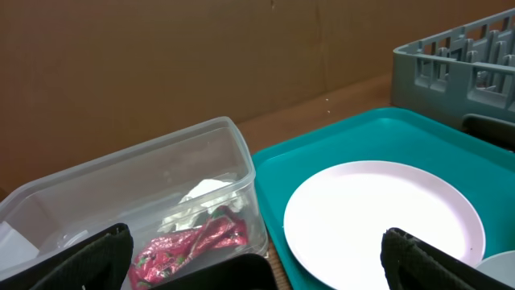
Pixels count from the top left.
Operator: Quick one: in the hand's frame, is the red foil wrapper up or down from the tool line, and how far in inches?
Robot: 6.4 in down
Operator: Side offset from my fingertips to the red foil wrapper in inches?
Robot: 3.8 in left
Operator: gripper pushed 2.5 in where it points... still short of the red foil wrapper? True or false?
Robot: True
